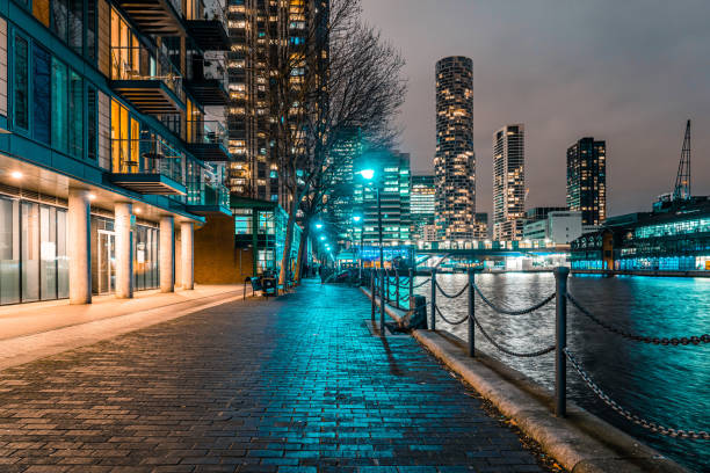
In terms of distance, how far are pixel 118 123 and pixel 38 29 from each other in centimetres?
526

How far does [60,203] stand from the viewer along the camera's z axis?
17.3 m

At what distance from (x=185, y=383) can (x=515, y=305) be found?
22.7 metres

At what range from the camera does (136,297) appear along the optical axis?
1962 cm

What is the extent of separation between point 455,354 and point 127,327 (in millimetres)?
7522

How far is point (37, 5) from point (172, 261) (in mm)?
13687

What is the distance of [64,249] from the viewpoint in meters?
17.5

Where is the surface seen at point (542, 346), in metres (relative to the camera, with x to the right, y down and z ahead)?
(4.71, 2.75, 11.25)

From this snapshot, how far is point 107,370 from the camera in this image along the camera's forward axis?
5.98 m

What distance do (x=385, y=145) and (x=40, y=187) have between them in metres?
17.1

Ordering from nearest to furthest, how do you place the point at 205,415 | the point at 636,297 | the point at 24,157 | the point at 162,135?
the point at 205,415, the point at 24,157, the point at 162,135, the point at 636,297

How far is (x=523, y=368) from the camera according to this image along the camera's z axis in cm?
845

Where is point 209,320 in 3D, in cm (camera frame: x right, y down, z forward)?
(-368, 213, 1134)

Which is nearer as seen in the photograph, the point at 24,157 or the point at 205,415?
the point at 205,415

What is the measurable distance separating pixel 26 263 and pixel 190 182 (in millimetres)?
11698

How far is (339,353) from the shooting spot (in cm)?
721

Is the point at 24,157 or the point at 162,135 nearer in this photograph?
the point at 24,157

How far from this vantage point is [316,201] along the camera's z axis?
30031 mm

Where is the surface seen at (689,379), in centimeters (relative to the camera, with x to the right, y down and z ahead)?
(605, 259, 810)

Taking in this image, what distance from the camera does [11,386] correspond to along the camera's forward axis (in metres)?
5.21

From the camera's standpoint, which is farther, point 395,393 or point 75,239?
point 75,239

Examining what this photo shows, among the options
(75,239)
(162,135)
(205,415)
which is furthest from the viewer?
(162,135)

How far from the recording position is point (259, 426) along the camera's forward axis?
3.99 m
